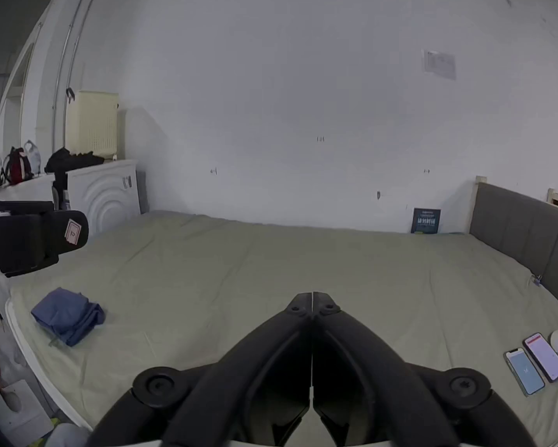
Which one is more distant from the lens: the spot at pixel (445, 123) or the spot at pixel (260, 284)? The spot at pixel (445, 123)
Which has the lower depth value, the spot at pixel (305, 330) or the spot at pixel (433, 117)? The spot at pixel (305, 330)
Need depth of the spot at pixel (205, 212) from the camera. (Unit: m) 1.415 meters
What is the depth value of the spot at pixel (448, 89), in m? 0.817 meters
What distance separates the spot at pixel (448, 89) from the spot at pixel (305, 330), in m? 1.408 meters
